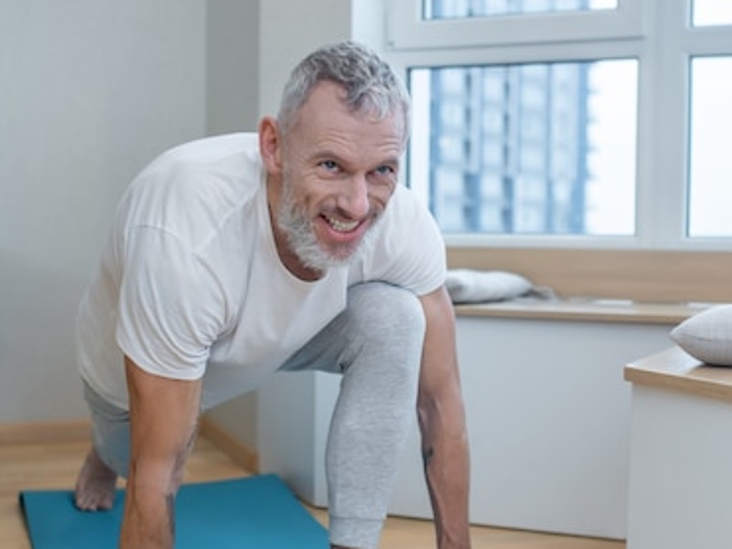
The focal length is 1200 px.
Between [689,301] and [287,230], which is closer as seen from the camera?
[287,230]

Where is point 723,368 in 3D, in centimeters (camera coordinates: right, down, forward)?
(48, 13, 158)

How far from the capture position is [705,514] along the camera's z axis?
1.44 m

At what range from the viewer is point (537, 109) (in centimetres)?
307

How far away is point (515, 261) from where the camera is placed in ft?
9.93

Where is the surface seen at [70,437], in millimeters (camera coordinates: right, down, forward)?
(-903, 499, 3727)

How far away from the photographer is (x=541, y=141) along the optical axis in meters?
3.08

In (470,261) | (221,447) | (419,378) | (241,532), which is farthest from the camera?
(221,447)

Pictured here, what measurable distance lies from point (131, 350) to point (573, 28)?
5.49 feet

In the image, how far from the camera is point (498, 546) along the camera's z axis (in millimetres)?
2540

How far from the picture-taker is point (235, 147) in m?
1.91

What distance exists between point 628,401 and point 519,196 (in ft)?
2.46

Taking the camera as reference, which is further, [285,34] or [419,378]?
[285,34]

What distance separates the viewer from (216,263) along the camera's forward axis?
173 centimetres

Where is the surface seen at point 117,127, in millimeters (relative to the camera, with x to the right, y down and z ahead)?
(-752, -445, 3727)

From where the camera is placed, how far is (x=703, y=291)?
9.21 ft

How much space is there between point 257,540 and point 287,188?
3.51 ft

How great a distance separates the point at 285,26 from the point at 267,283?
1.36 metres

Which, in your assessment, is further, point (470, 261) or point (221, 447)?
point (221, 447)

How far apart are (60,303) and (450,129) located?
1.34m

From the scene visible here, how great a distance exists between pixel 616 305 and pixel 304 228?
1.25 meters

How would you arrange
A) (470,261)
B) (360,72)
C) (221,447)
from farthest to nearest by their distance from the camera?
1. (221,447)
2. (470,261)
3. (360,72)

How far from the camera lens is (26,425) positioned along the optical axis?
369 centimetres
